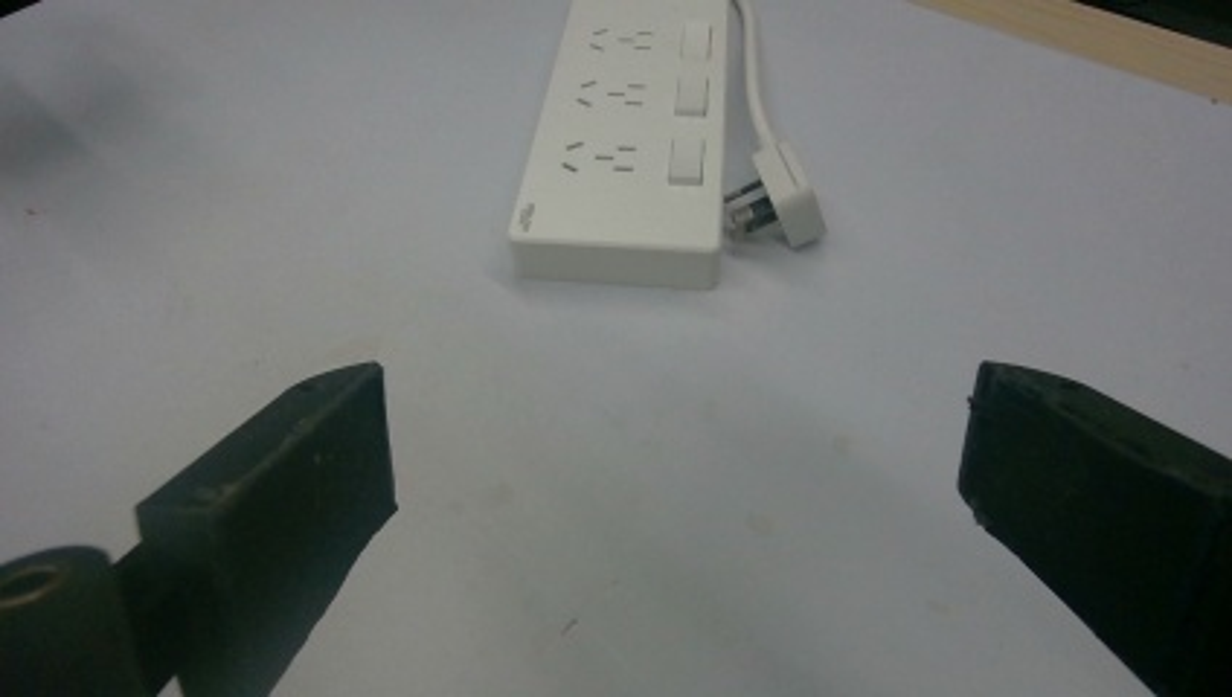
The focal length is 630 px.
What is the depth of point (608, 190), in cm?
26.5
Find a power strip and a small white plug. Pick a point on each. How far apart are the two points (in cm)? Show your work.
Power strip: at (617, 213), depth ≈ 25.7 cm
Small white plug: at (777, 198), depth ≈ 24.8 cm
Offset across the image ≈ 6.3 cm
Depth offset = 25.7 − 24.8 = 0.9 cm
Distance = √(offset across the image² + depth offset²) = √(6.3² + 0.9²) = 6.4 cm
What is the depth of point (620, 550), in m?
0.21
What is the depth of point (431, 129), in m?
0.33
